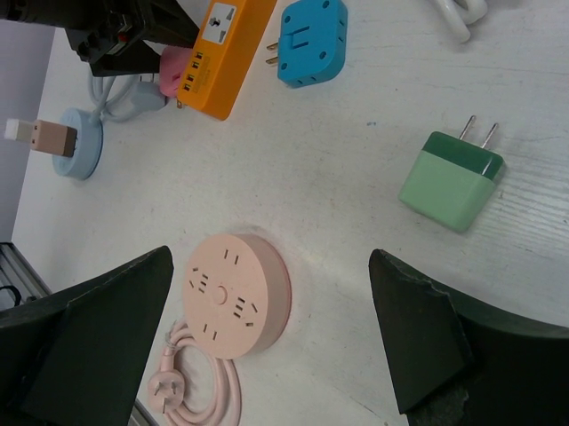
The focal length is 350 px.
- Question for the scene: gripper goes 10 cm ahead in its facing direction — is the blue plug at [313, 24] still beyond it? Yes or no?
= yes
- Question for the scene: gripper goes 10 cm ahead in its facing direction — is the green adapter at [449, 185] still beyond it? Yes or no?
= no
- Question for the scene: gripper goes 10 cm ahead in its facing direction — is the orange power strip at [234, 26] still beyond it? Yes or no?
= yes
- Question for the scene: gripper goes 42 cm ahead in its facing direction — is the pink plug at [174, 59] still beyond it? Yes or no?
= no
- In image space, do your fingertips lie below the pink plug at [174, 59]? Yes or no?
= yes
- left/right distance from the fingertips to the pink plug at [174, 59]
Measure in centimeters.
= 11.3 to the left
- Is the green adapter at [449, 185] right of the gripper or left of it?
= right
